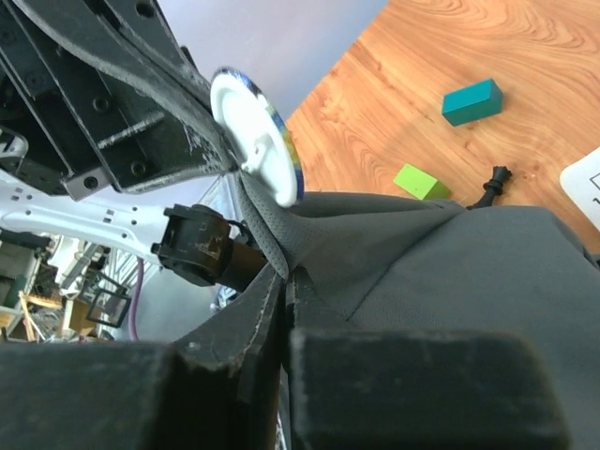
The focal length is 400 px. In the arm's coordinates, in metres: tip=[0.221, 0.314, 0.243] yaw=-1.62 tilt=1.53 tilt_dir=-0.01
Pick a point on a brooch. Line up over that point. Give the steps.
Brooch: at (257, 140)
Where the gripper would land: (519, 387)
Error right in the picture ≈ 0.035 m (measured in the arm's xy plane; from this camera angle, the point appears left of the landing spot)
Error up in the picture ≈ 0.009 m
Picture right, in the arm's axes = (cos(yaw), sin(yaw)) = (cos(-1.62), sin(-1.62)) = (-0.049, -0.999)
Picture up, in the arm's axes = (-sin(yaw), cos(yaw)) = (0.999, -0.049)
Move = error right * picture right + error up * picture up = 0.035 * (-0.049, -0.999) + 0.009 * (0.999, -0.049) = (0.007, -0.035) m
Target = tip + move = (0.221, 0.314) + (0.007, -0.035) = (0.228, 0.279) m
Length of the move = sqrt(0.007^2 + (-0.035)^2) = 0.036 m
Lined up to begin with (within 0.02 m)? 0.036 >= 0.02, so no
